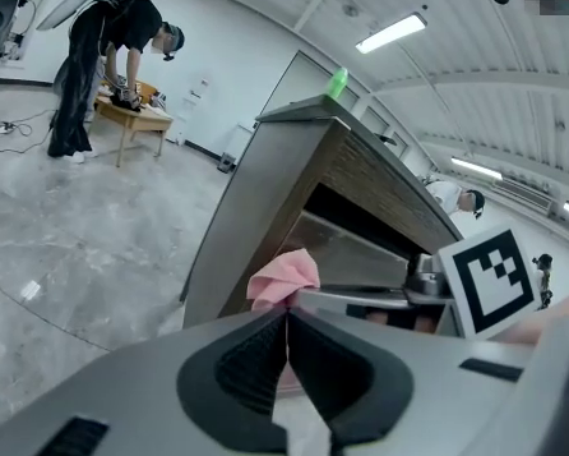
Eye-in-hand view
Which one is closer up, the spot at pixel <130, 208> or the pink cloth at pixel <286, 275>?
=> The pink cloth at pixel <286, 275>.
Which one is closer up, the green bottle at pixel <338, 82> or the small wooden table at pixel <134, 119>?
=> The green bottle.
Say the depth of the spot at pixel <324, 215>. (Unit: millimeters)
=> 193 millimeters.
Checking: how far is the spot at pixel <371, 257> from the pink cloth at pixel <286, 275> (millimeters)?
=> 133 millimeters.
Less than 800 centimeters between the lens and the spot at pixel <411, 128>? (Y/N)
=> Y.
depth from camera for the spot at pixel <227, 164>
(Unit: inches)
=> 112.9 inches.
